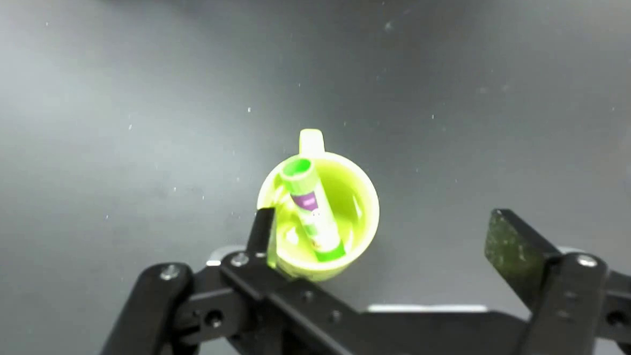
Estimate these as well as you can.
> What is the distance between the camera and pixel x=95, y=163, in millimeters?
~380 millimeters
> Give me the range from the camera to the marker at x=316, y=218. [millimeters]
~295 millimeters
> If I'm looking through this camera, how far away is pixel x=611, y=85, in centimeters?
~44.4 centimeters
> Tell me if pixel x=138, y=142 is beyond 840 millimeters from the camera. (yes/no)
No
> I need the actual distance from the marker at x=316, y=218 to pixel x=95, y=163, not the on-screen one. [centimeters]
~23.5 centimeters
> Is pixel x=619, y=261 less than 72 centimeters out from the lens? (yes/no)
Yes
